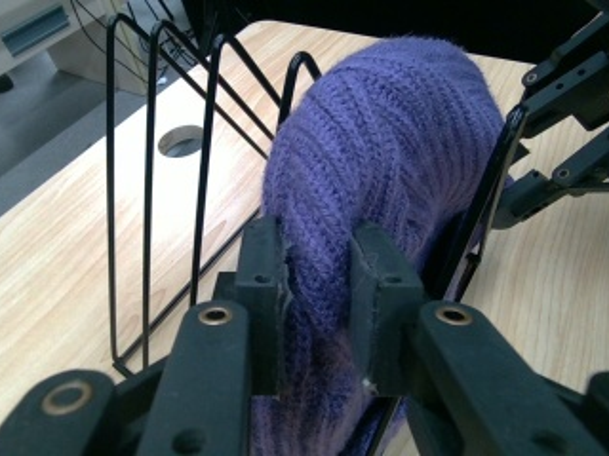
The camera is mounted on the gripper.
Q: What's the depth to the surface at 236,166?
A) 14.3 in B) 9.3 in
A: A
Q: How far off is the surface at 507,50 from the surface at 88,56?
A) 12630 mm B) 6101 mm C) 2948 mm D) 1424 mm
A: D
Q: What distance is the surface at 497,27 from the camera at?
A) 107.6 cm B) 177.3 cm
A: A
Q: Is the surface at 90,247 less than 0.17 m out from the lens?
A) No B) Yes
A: A
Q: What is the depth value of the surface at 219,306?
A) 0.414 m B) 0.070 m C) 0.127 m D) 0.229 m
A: B
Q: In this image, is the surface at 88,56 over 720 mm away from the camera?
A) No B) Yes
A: B
